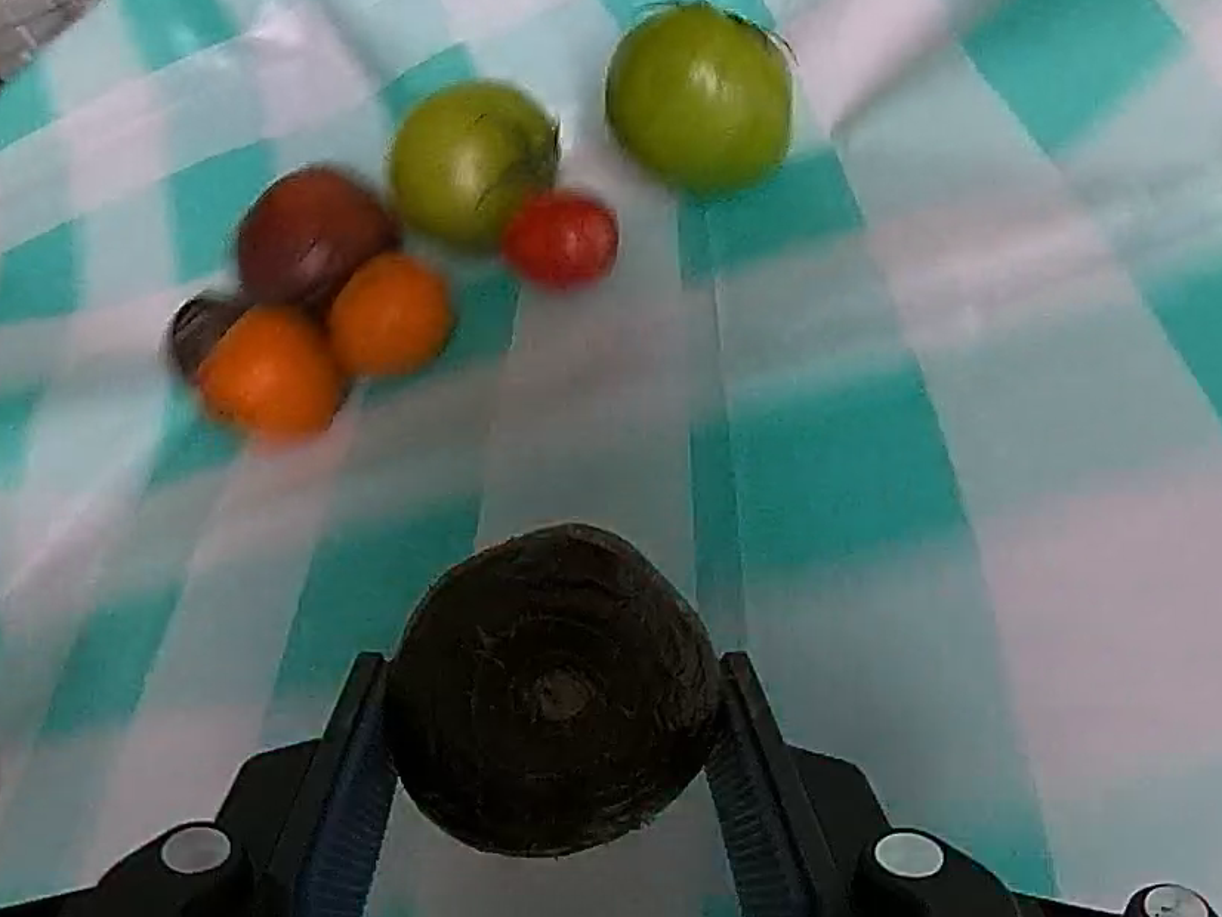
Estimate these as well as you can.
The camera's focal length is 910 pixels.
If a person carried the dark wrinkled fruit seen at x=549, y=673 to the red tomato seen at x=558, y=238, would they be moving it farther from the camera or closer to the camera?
farther
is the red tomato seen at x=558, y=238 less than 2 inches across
yes
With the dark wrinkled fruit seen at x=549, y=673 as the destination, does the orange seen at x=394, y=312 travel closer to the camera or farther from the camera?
closer
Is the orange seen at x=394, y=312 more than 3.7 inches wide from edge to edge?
no
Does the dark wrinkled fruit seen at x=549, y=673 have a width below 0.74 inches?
no
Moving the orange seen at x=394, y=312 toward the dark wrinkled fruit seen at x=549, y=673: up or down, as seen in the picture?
down
